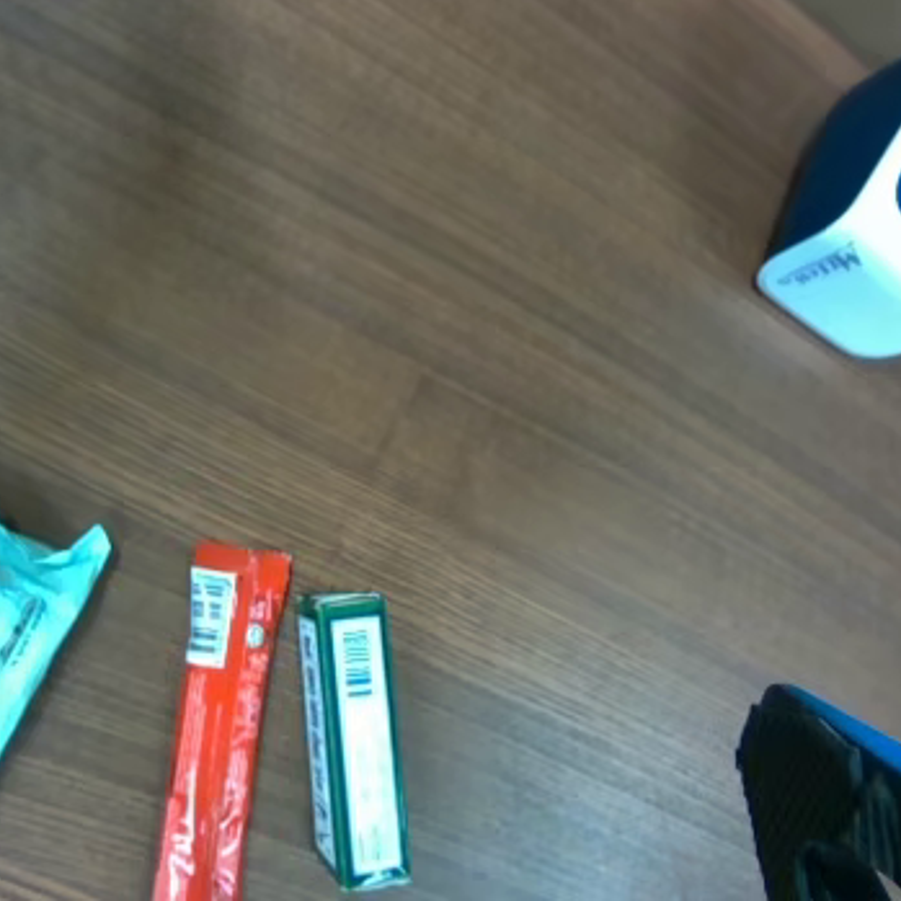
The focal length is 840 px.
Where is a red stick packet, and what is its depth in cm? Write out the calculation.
Position in the image: (241, 579)
Edge pixels: (178, 720), (260, 731)
Size in the image = sqrt((260 - 178)^2 + (731 - 720)^2) = 83 px
True size ≈ 2.9 cm
Distance = focal length * true size / size in the image = 840 * 2.9 / 83 = 29.3 cm
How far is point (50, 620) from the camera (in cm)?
25.8
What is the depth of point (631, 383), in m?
0.372
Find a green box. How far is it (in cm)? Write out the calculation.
Position in the image: (362, 832)
Edge pixels: (309, 745), (397, 737)
Size in the image = sqrt((397 - 309)^2 + (745 - 737)^2) = 88 px
True size ≈ 3.1 cm
Distance = focal length * true size / size in the image = 840 * 3.1 / 88 = 29.6 cm
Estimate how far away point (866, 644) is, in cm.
40.4
